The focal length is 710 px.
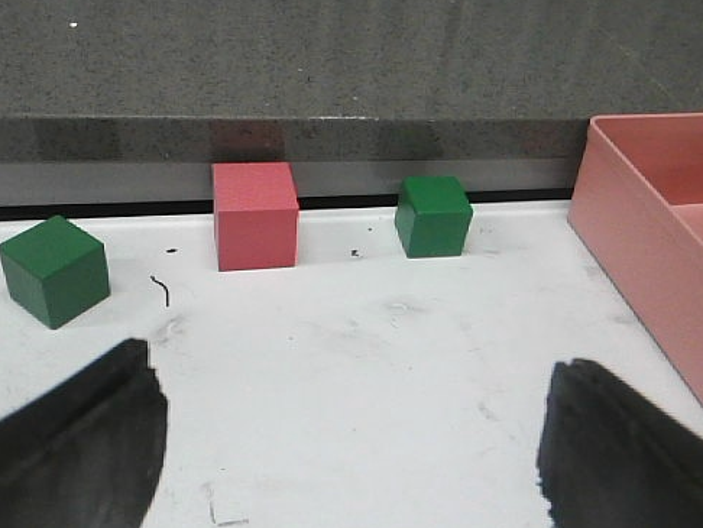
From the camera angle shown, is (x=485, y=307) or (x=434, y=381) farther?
(x=485, y=307)

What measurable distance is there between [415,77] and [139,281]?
29.6 cm

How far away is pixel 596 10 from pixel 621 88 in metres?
0.193

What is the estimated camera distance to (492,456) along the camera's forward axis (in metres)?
0.457

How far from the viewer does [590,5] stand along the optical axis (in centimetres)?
81.7

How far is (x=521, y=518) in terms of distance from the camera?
0.427 m

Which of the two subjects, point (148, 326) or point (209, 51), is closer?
point (148, 326)

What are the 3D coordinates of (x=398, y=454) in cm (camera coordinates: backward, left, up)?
(-45.0, -3.0, -12.0)

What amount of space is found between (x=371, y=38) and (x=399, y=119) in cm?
14.5

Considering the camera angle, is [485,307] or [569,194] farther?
[569,194]

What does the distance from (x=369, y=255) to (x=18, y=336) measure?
0.868 ft

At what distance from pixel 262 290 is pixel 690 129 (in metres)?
0.401

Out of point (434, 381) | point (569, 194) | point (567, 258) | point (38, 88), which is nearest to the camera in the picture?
point (434, 381)

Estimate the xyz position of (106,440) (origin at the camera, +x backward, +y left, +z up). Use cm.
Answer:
(-9.2, 3.1, -2.2)

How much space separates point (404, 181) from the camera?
0.590 metres

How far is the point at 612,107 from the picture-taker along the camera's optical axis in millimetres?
630

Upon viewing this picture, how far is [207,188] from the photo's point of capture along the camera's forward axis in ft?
1.939

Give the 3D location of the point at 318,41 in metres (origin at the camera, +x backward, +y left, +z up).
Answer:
(-0.661, 0.031, 0.209)

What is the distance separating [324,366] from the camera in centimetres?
49.6

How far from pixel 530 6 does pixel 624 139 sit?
25.6 centimetres

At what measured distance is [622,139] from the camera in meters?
0.612

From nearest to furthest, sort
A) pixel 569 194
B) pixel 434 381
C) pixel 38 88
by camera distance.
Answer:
1. pixel 434 381
2. pixel 38 88
3. pixel 569 194

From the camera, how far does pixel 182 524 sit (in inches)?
15.87
